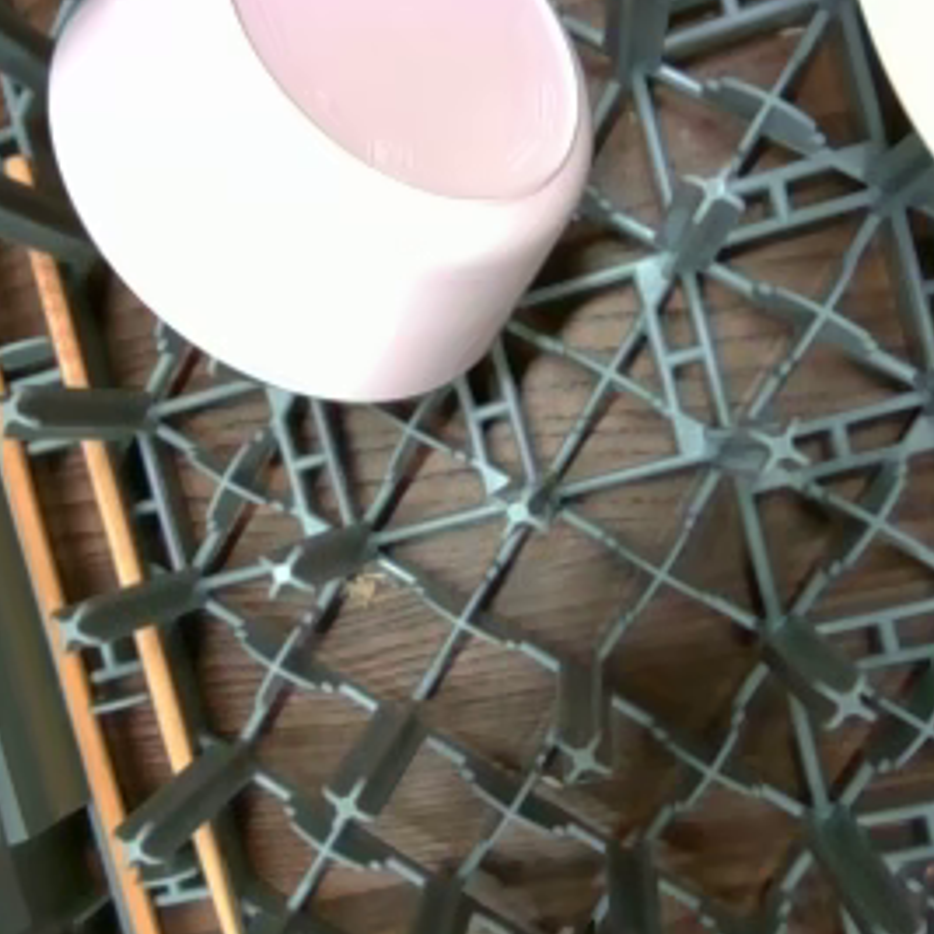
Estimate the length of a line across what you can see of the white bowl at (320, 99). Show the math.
True span ≈ 10.6 cm
Opposite edges: (64, 173), (585, 173)
Span in pixels = 585 − 64 = 521 px
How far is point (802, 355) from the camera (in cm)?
29.3
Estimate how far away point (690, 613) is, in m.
0.312
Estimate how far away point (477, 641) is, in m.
0.329
